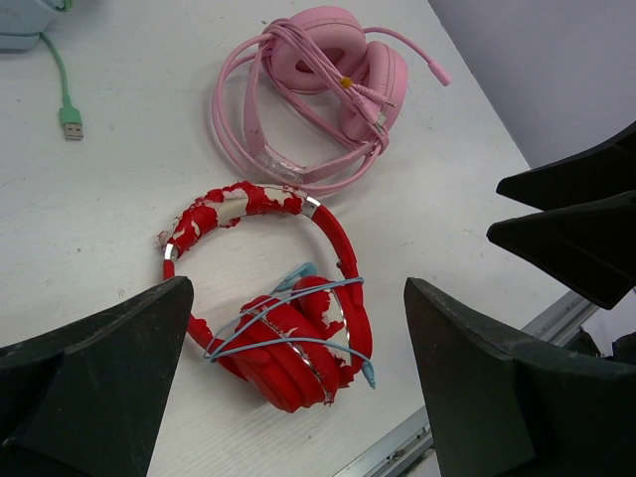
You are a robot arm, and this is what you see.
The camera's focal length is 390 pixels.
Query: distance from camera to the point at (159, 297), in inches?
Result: 4.8 in
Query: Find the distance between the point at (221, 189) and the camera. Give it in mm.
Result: 340 mm
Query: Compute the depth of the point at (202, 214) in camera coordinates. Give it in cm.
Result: 32.4 cm
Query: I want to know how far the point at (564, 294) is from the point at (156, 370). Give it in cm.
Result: 61.0 cm
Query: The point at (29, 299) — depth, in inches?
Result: 10.6 in
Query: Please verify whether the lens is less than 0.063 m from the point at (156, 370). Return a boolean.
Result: false
